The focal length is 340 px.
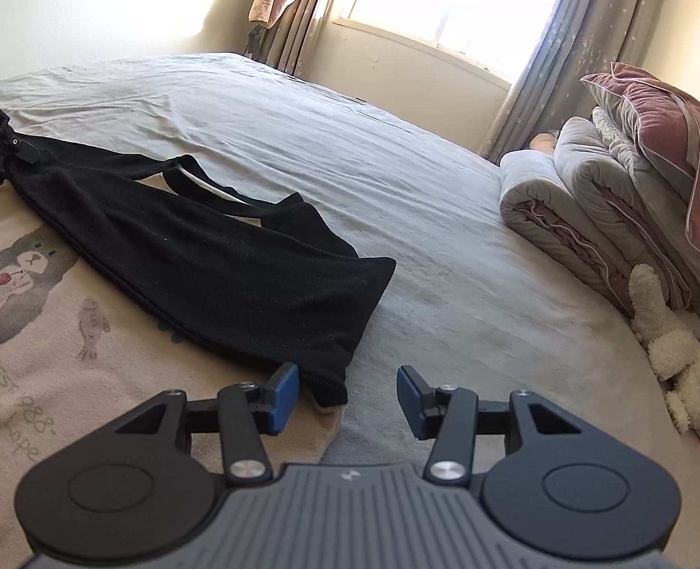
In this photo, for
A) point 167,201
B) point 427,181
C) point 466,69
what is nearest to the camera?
point 167,201

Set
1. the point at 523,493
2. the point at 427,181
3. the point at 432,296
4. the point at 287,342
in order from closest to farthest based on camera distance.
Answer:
the point at 523,493 → the point at 287,342 → the point at 432,296 → the point at 427,181

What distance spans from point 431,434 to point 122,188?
12.88 inches

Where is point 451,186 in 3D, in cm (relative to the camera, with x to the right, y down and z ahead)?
(21.2, -20.6, 67.6)

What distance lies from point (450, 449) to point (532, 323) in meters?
0.34

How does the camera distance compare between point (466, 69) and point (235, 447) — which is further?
point (466, 69)

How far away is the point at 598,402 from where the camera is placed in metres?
0.28

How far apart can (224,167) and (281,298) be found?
0.782ft

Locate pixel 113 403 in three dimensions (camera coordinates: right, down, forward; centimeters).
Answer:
(-11.8, 5.9, 13.3)

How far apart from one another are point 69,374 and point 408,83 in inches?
98.51

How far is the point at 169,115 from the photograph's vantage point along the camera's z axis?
1.545ft

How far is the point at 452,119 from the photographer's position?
6.909 feet

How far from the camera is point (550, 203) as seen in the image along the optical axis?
55.1cm

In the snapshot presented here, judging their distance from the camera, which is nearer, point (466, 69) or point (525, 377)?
point (525, 377)

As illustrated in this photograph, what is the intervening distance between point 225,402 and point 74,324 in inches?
5.93

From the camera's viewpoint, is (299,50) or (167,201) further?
(299,50)

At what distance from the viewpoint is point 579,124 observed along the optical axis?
0.77m

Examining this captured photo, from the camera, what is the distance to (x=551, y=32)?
142.6cm

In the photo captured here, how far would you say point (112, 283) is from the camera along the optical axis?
0.616 feet

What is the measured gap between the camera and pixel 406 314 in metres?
0.28

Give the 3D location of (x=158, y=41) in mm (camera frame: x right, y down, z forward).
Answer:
(-1157, -1476, 1422)

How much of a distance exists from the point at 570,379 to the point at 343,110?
0.96 m

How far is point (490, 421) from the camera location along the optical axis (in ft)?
0.26
